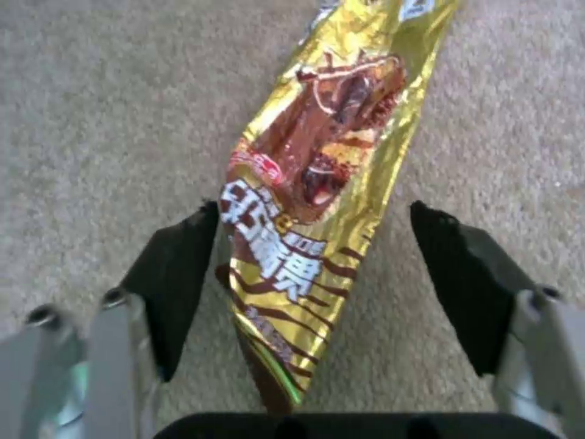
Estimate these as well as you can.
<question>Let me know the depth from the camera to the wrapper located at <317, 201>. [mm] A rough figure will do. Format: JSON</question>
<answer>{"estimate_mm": 134}</answer>
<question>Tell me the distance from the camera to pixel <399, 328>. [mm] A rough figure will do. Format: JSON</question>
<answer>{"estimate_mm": 135}</answer>
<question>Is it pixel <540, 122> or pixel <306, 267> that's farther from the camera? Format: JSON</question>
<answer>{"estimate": "pixel <540, 122>"}</answer>
